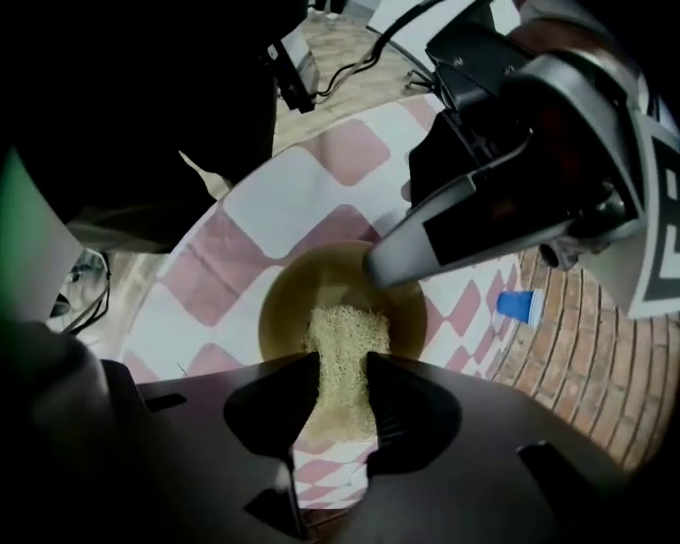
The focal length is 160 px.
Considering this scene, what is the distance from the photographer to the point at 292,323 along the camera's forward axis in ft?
0.39

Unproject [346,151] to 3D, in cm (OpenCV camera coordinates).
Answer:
(0.7, -13.2, 14.8)

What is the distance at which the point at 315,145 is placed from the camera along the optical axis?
138 millimetres

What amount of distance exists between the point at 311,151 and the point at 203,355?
8.94 inches

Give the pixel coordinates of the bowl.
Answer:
[288, 303]

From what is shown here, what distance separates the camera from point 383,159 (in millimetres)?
161

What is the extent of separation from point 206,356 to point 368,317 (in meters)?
0.16

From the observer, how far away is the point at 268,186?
5.07 inches

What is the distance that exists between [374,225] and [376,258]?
92mm

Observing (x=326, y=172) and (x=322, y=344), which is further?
(x=326, y=172)

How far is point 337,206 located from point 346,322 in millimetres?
107

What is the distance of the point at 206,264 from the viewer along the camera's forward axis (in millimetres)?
117

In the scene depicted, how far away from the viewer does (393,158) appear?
16.5 centimetres

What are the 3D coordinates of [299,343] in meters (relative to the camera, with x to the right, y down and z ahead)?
(-0.033, 0.055, 0.120)

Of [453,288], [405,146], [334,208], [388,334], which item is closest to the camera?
[388,334]

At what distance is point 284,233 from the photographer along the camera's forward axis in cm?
13.6

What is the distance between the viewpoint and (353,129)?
0.15 m

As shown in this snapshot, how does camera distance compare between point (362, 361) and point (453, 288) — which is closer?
point (362, 361)
